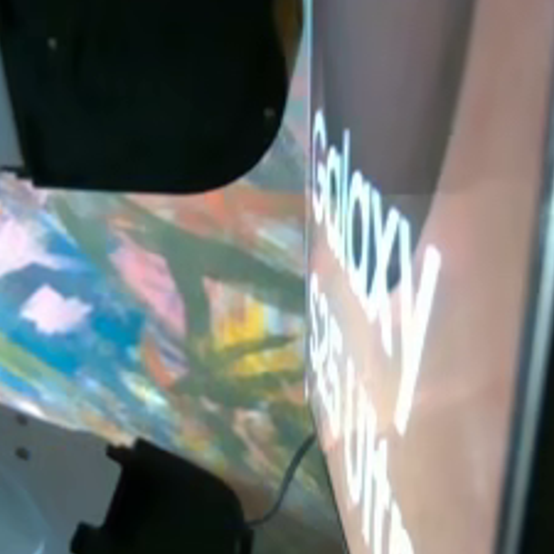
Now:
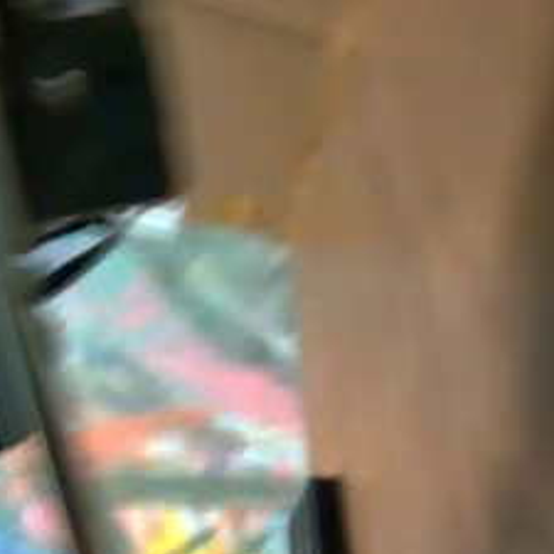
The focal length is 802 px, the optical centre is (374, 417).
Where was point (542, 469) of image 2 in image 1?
out of view
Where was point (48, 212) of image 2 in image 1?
moved
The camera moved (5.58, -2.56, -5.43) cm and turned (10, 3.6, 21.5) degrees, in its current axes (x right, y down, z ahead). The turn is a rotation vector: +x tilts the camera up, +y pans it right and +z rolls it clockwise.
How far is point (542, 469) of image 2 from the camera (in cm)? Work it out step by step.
Same point in image 1: out of view, so can't triangulate
Depth by eye: about 29.6 cm
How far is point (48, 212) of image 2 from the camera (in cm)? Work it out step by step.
Same point in image 1: it moved, so can't triangulate
Depth by eye: about 18.5 cm
